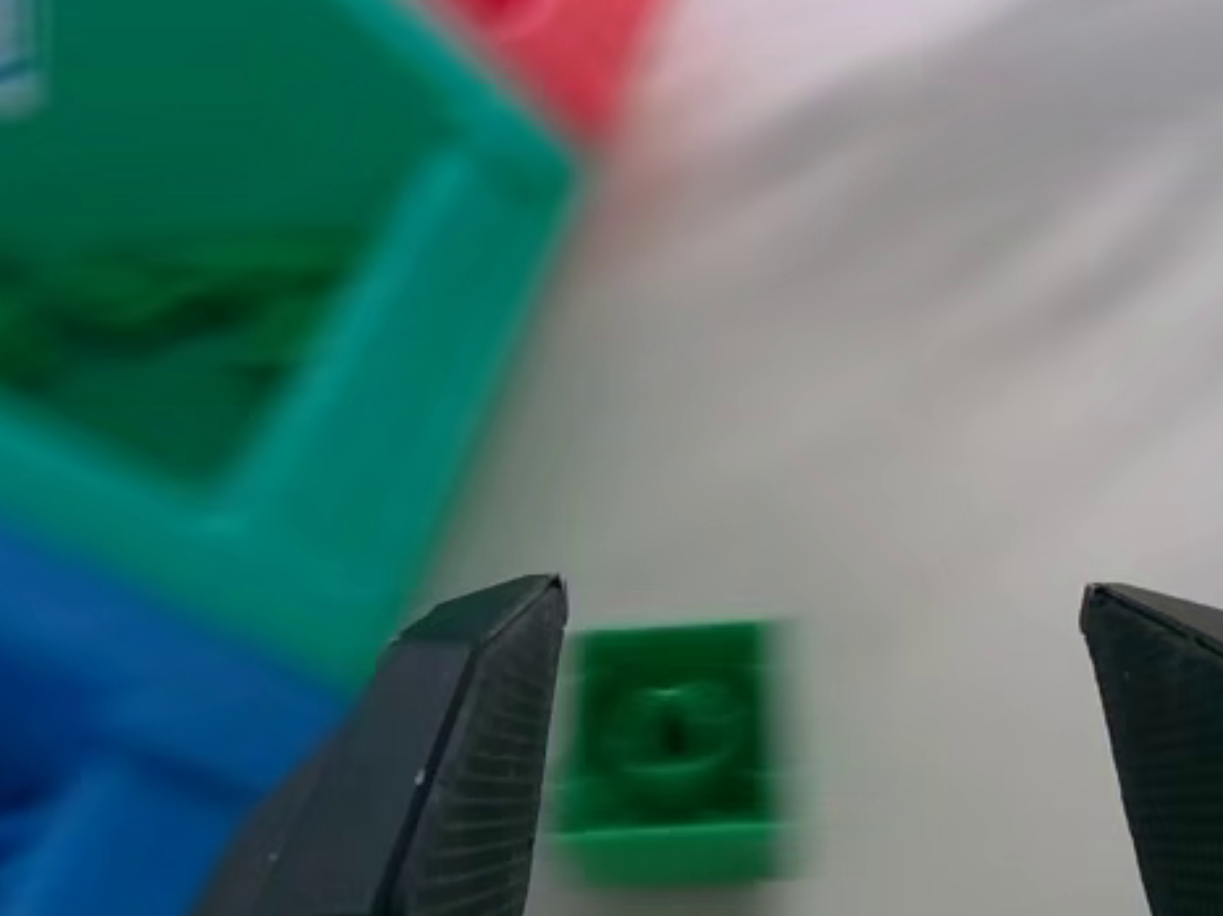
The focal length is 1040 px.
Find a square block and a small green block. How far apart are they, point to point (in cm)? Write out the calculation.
Square block: at (98, 736), depth: about 13.1 cm
Small green block: at (667, 796), depth: about 14.6 cm
Gap across the image: about 7.3 cm
Depth gap = 14.6 - 13.1 = 1.5 cm
Total distance = sqrt(gap across the image^2 + depth gap^2) = sqrt(7.3^2 + 1.5^2) = 7.5 cm
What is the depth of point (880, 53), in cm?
27.1
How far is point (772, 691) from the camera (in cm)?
15.2
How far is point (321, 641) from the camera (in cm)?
14.3
